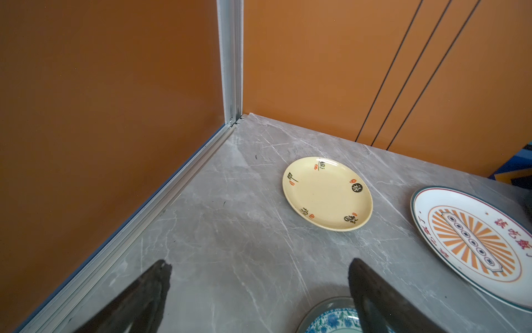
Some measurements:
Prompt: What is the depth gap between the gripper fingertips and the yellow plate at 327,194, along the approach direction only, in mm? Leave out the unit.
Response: 213

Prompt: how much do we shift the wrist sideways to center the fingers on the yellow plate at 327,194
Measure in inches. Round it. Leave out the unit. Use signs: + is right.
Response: +5

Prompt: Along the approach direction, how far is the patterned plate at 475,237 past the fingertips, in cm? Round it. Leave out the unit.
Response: 15

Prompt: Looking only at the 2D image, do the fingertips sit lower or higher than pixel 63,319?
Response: higher

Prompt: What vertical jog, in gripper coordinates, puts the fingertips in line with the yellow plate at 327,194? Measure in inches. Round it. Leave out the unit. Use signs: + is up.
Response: -4

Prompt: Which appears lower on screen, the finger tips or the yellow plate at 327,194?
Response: the finger tips

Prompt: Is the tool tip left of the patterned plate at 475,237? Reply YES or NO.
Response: YES

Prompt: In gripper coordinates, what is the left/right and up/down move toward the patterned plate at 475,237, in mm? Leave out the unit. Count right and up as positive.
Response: (+345, -142)

